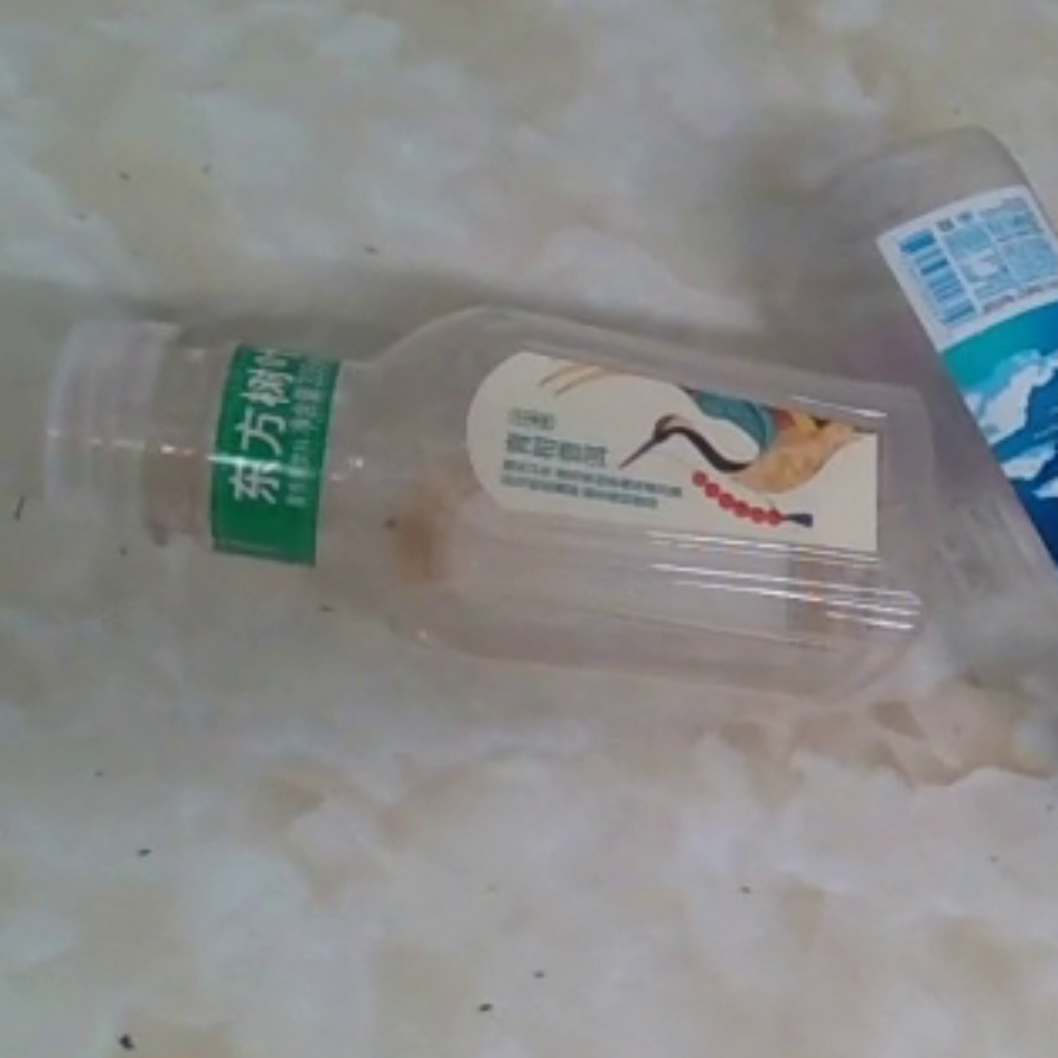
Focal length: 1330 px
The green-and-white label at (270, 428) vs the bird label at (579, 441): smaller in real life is the green-and-white label.
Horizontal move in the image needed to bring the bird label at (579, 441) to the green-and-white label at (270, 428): left.
